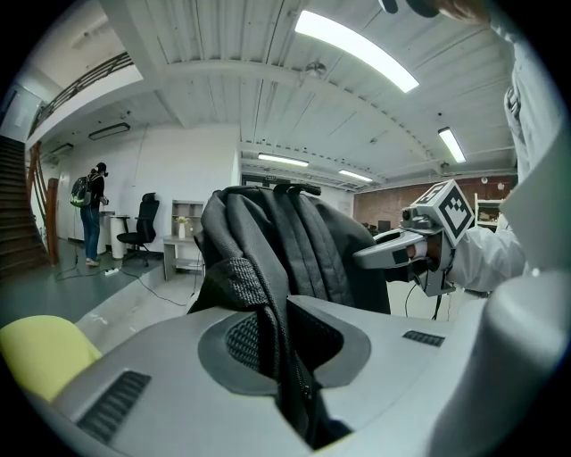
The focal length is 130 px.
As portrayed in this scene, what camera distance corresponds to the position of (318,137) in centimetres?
247.8

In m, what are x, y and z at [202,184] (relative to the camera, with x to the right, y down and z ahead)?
(-1.376, -0.744, 2.037)

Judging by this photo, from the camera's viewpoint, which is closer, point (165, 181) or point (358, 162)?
point (165, 181)

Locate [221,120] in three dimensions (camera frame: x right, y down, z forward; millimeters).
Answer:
(-1141, -1989, 1955)

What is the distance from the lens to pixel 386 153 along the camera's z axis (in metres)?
2.517

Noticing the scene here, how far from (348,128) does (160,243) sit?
3.994 meters

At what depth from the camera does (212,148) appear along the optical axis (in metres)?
2.015

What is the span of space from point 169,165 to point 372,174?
17.888ft

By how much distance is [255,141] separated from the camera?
2.808 m

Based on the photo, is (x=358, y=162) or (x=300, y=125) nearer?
(x=300, y=125)

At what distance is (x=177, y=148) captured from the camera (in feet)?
6.001

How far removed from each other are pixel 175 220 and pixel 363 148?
4101mm

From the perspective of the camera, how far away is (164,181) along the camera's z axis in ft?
5.998

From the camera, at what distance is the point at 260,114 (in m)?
1.891

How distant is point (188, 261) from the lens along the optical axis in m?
1.946

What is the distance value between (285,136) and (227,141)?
1.241 metres

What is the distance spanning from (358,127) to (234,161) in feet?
7.653

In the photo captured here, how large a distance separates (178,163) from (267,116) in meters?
1.748

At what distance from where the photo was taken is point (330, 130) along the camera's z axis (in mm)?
2194

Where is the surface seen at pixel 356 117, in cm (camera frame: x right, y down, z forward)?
(119.3, -182.0, 168.3)

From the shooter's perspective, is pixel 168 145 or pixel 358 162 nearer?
pixel 168 145
